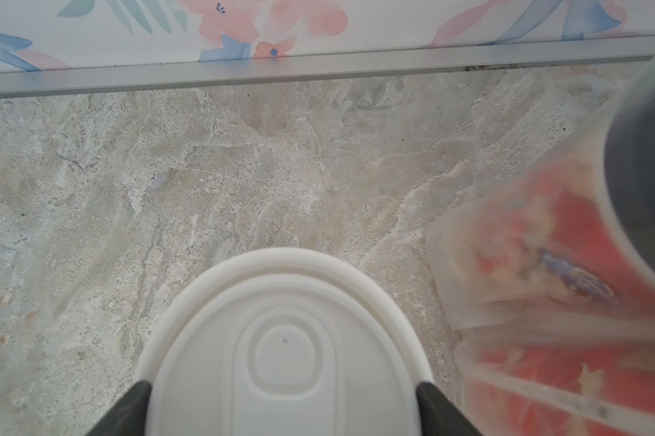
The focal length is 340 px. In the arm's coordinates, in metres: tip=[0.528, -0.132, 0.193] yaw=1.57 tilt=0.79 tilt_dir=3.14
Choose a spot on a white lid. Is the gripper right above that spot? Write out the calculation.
White lid: pixel (283, 339)
Spot straight below the gripper: (290, 394)
Offset right in the picture ≈ -0.002 m
Offset up in the picture ≈ 0.014 m
Picture right, in the arm's axes = (cos(yaw), sin(yaw)) = (cos(1.57), sin(1.57)) = (0.001, 1.000)
Picture up, in the arm's axes = (-sin(yaw), cos(yaw)) = (-1.000, 0.001)
Move = offset right × picture right + offset up × picture up = -0.002 × (0.001, 1.000) + 0.014 × (-1.000, 0.001) = (-0.014, -0.002) m
Goal = tip + move = (0.528, -0.132) + (-0.014, -0.002) = (0.514, -0.134) m
Distance to move = √((-0.014)² + (-0.002)²) = 0.014 m
Lined up (within 0.02 m)? 0.014 < 0.02, so yes
